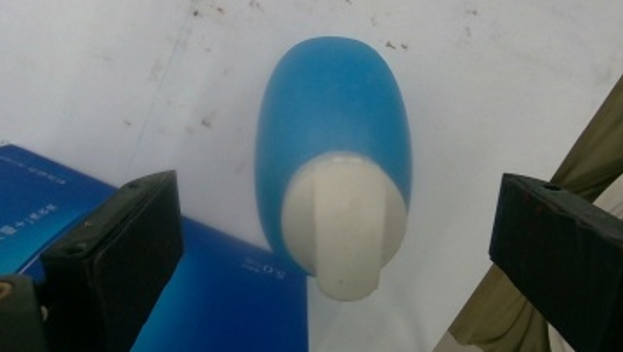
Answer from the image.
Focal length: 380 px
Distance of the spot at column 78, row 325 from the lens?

Approx. 6.4 cm

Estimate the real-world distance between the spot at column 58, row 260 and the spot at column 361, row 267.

Approx. 6.1 cm

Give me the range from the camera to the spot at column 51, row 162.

Approx. 27.4 cm

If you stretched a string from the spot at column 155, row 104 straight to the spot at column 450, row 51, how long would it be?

Approx. 22.0 cm

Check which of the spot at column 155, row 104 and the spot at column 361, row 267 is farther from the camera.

The spot at column 155, row 104

